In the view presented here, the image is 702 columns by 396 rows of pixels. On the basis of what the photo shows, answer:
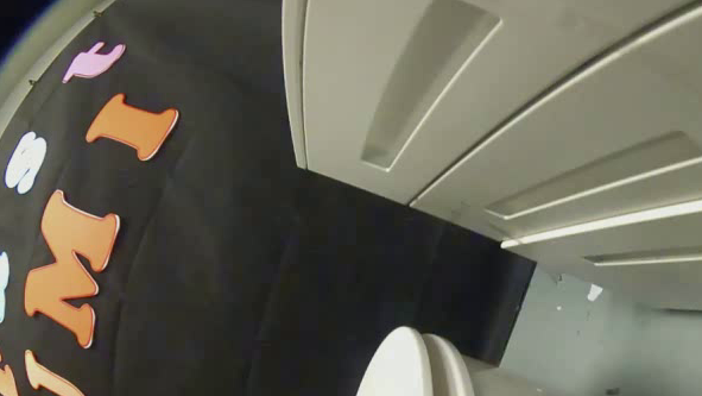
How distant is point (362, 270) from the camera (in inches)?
42.99

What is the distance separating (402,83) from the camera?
0.209 m

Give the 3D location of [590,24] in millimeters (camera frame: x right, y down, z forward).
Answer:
(69, -74, 103)

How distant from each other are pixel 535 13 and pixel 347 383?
1179mm

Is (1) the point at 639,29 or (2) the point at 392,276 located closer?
(1) the point at 639,29

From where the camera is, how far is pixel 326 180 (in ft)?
3.643

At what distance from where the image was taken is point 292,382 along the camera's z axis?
103.7cm

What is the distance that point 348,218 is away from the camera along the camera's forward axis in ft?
3.622

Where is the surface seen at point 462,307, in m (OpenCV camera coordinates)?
(0.337, 0.385, 1.115)

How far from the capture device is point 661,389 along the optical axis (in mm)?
328

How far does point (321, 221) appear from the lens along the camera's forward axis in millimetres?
1094

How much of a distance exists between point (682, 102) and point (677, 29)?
0.042 metres

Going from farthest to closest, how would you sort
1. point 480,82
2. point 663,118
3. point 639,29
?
1. point 480,82
2. point 663,118
3. point 639,29

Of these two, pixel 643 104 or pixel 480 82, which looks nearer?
pixel 643 104

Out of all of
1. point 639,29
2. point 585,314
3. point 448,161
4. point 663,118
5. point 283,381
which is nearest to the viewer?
point 639,29

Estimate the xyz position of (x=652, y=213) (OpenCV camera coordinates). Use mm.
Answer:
(180, 1, 186)

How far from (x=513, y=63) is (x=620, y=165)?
0.089 meters

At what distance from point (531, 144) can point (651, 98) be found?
8.6cm

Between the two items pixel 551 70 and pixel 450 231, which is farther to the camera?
pixel 450 231

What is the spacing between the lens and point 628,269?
0.307 m

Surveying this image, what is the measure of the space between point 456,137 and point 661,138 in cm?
12.5

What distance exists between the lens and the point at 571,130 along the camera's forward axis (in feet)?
0.546

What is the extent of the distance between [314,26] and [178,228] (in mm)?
994
